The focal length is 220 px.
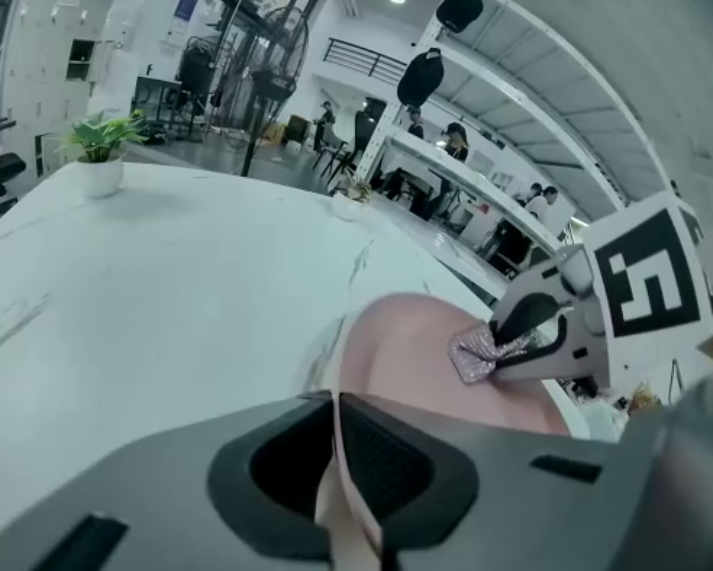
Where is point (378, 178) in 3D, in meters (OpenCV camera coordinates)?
(0.208, -0.933, 1.810)

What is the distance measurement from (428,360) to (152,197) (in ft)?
1.15

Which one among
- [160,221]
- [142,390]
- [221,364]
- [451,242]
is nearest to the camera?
[142,390]

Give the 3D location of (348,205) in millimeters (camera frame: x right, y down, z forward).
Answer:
(-13, -147, 383)

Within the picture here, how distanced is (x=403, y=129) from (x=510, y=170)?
15.568 feet

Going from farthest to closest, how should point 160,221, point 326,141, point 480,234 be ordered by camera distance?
point 480,234 → point 326,141 → point 160,221

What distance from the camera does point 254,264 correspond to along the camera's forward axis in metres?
0.19

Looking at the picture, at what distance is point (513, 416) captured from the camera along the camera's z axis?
174 millimetres

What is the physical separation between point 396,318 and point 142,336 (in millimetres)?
189

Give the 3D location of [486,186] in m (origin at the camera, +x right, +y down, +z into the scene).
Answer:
(0.575, -0.433, 0.853)

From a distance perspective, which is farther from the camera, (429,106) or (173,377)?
(429,106)

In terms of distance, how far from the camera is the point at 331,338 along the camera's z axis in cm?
16.4

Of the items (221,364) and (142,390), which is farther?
(221,364)

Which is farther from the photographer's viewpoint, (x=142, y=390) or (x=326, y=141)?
(x=326, y=141)

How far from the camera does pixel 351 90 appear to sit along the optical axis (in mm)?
3332

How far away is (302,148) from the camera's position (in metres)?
3.67

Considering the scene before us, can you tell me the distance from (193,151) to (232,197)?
2.69 meters

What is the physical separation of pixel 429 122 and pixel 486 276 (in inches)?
162.03

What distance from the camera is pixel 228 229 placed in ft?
0.69

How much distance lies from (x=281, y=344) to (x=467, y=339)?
0.554 feet

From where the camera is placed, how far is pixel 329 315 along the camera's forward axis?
0.602 ft

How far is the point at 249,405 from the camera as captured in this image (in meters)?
0.10

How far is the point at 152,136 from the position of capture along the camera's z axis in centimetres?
148.8
